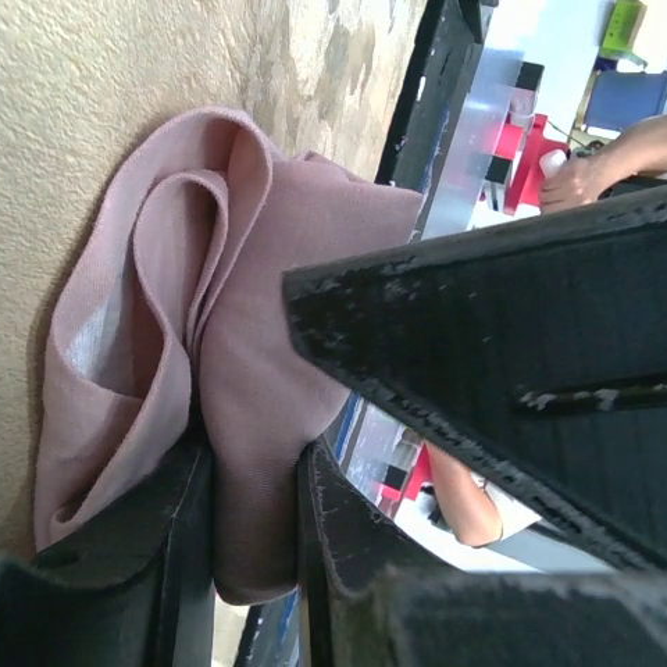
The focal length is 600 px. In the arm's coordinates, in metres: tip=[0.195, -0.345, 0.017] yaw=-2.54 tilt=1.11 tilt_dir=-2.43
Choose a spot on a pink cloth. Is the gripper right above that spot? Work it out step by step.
Pink cloth: at (223, 214)
Where the gripper would land: (209, 414)
Offset right in the image ≈ 0.000 m
Offset up in the image ≈ 0.060 m
Image right, in the arm's axes = (cos(yaw), sin(yaw)) = (cos(-2.54), sin(-2.54)) = (-0.824, -0.566)
Image up, in the arm's axes = (-sin(yaw), cos(yaw)) = (0.566, -0.824)
Move = offset right * image right + offset up * image up = 0.000 * (-0.824, -0.566) + 0.060 * (0.566, -0.824) = (0.034, -0.049) m
New position = tip + move = (0.195, -0.345) + (0.034, -0.049) = (0.229, -0.394) m
Length of the move = sqrt(0.034^2 + (-0.049)^2) = 0.060 m
Lined up (within 0.02 m)? 0.060 >= 0.02, so no
